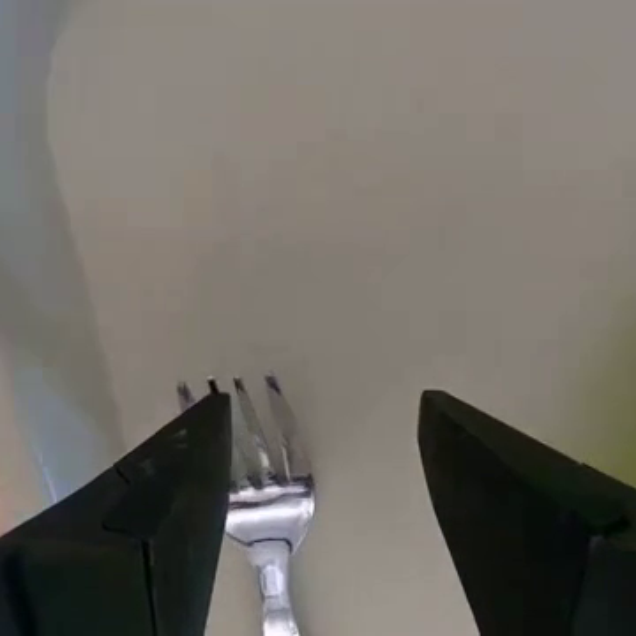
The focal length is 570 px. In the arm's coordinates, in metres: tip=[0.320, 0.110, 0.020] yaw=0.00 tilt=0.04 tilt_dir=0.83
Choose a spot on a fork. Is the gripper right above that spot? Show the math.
Fork: pixel (271, 513)
Where the gripper would land: (314, 373)
Error right in the picture ≈ -0.010 m
Error up in the picture ≈ -0.033 m
Picture right, in the arm's axes = (cos(yaw), sin(yaw)) = (cos(0.00), sin(0.00)) = (1.000, 0.000)
Picture up, in the arm's axes = (-sin(yaw), cos(yaw)) = (0.000, 1.000)
Move = error right × picture right + error up × picture up = -0.010 × (1.000, 0.000) + (-0.033) × (0.000, 1.000) = (-0.010, -0.033) m
New position = tip + move = (0.320, 0.110) + (-0.010, -0.033) = (0.310, 0.077) m
Distance to move = √((-0.010)² + (-0.033)²) = 0.034 m
Lined up (within 0.02 m)? 0.034 ≥ 0.02, so no
